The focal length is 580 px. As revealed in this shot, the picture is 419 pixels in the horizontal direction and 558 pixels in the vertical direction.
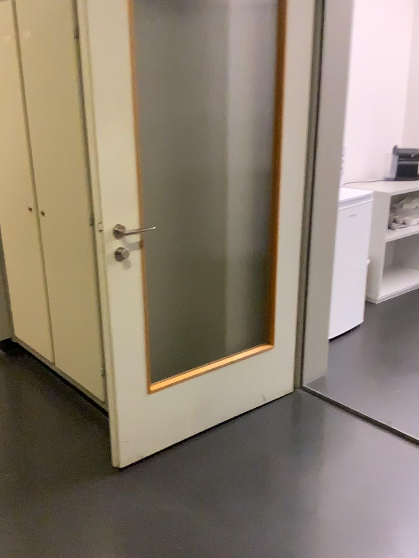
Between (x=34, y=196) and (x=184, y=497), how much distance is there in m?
1.52

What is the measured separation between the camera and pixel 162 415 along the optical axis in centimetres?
241

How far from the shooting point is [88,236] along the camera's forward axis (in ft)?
7.71

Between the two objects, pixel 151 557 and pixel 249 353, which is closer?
pixel 151 557

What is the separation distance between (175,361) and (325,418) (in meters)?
0.75

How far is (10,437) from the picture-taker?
99.6 inches

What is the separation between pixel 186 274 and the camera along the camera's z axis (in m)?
2.65

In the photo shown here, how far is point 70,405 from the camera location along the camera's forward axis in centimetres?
280

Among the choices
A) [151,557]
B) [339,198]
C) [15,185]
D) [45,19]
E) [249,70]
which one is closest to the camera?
[151,557]

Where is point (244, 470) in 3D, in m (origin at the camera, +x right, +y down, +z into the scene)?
(0.14, 0.77, 2.31)

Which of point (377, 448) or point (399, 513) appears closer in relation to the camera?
point (399, 513)

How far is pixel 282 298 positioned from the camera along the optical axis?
2.71m

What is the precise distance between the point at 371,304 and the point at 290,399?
1417 mm

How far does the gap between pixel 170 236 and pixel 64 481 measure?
1130 mm

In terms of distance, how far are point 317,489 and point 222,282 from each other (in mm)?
968

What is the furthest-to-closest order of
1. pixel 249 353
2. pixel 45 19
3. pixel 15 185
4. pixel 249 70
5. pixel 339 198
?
pixel 339 198, pixel 15 185, pixel 249 353, pixel 249 70, pixel 45 19

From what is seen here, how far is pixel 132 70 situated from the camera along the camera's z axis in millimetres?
1915

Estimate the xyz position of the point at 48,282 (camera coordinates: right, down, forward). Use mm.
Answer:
(-785, 19, 2792)

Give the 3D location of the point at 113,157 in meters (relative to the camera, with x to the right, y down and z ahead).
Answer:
(-0.33, -0.41, 1.98)

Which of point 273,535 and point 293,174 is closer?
point 273,535

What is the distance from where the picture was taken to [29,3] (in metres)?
2.32

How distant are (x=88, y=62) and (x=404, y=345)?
2405 millimetres

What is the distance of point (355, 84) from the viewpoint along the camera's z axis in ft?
13.8
